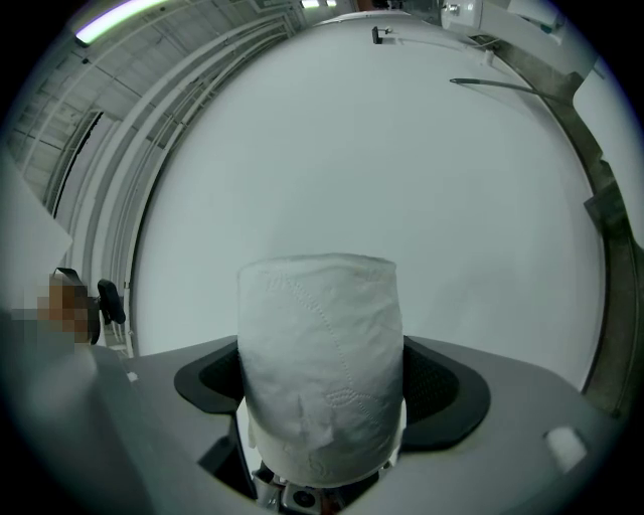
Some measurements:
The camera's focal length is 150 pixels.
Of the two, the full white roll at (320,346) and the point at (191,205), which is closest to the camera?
full white roll at (320,346)
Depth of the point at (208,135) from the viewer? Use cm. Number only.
33.5
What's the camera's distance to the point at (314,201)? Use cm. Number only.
25.3
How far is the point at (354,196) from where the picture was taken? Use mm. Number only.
242
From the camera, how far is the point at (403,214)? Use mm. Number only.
227
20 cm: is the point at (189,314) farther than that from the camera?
Yep.
